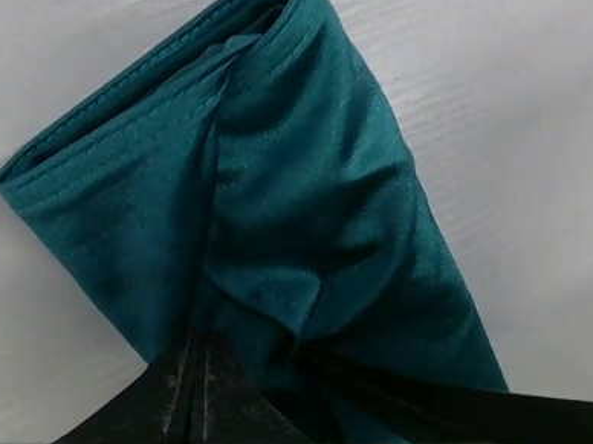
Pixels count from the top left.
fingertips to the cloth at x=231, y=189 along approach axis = 29 millimeters
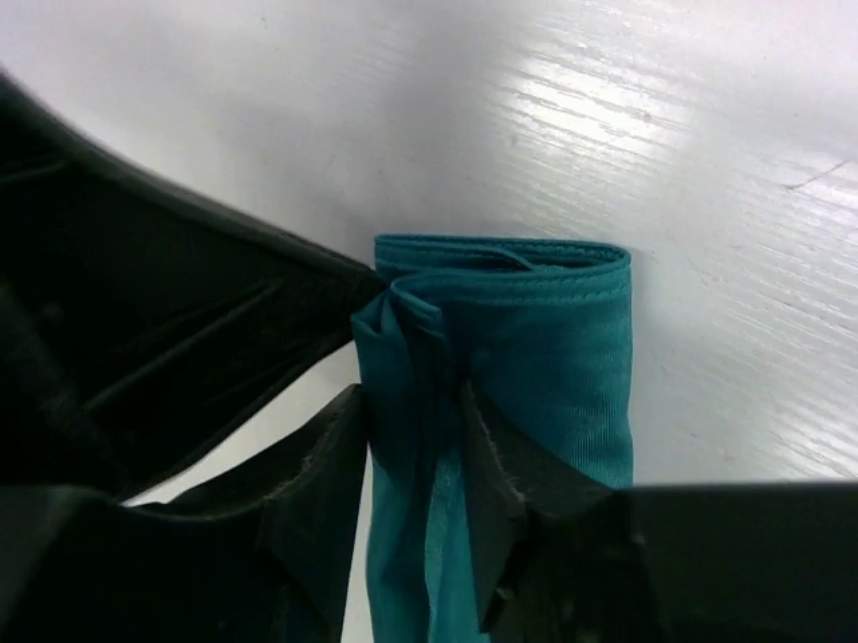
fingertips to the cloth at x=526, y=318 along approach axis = 5 millimeters
